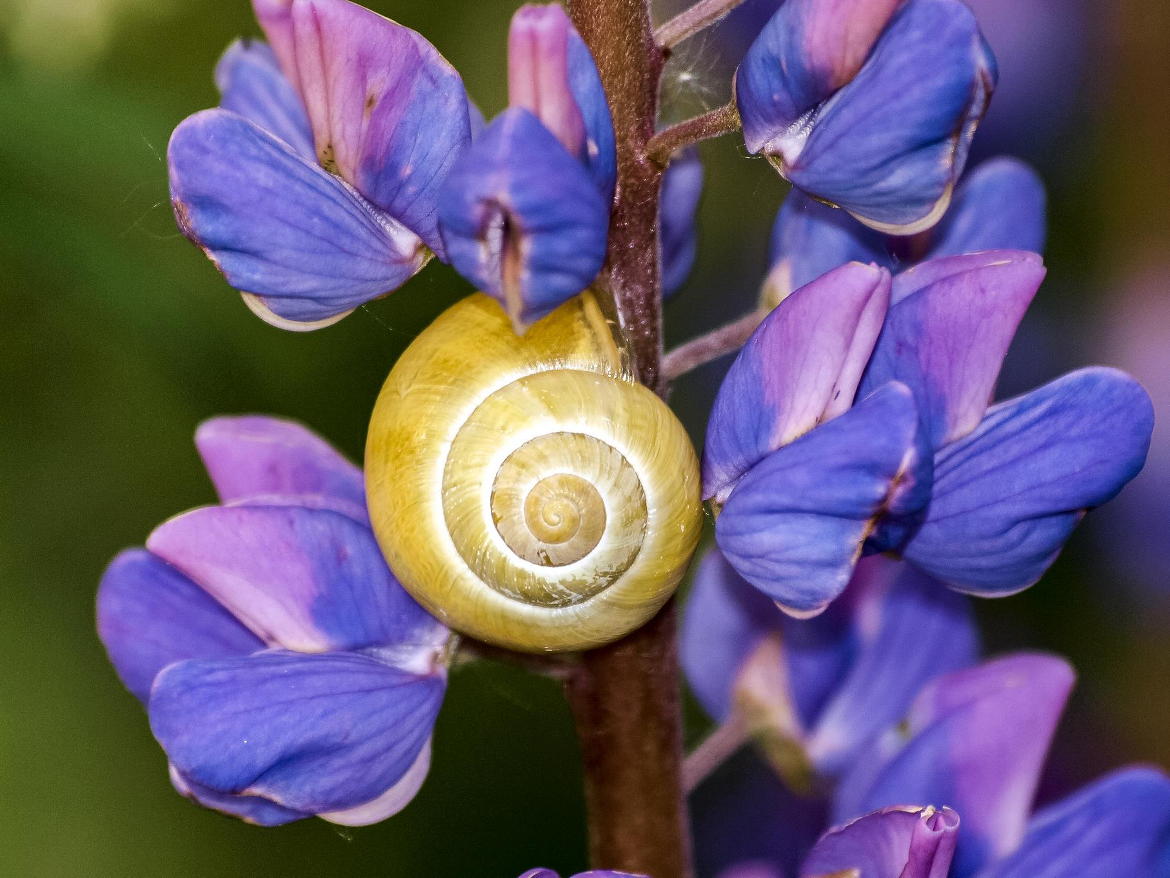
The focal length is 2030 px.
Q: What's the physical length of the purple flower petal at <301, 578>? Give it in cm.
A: 1.6 cm.
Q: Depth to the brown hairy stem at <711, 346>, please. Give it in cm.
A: 11.6 cm.
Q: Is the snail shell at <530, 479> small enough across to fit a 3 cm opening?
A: Yes.
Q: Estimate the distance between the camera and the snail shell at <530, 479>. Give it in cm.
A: 9.9 cm.
